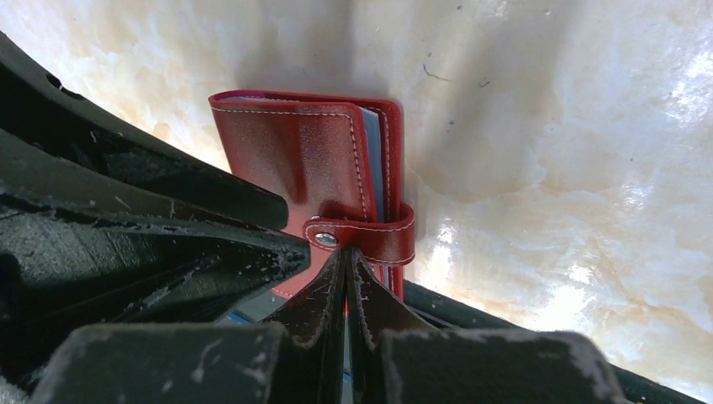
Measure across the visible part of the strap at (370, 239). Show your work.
Physical size ≈ 4.0 cm
Edge pixels: (318, 248), (415, 232)
Size in pixels = sqrt((415 - 318)^2 + (248 - 232)^2) = 98 px
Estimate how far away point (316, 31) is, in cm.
12.5
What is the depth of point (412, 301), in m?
0.178
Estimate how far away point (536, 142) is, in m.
0.110
